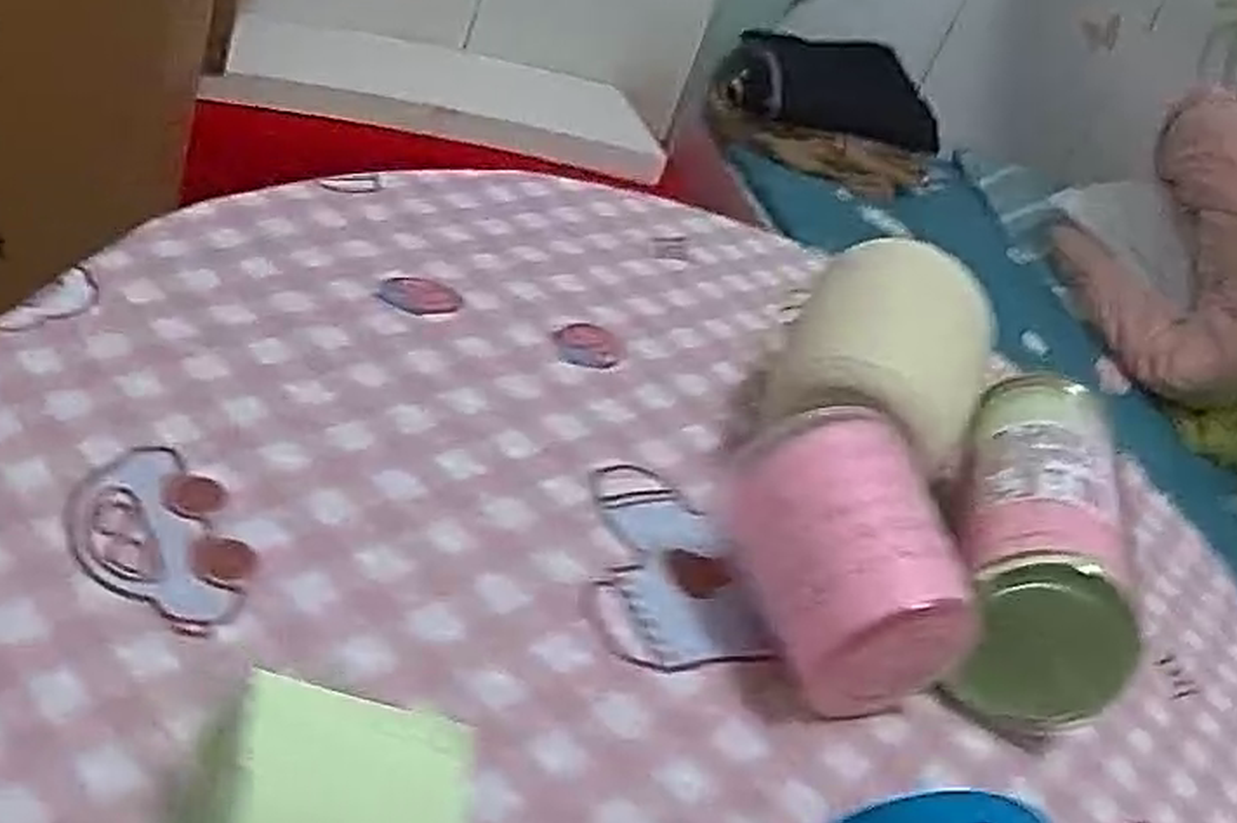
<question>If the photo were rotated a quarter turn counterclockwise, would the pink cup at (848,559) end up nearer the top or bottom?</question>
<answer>top</answer>
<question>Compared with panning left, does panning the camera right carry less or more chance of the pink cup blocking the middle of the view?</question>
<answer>more</answer>
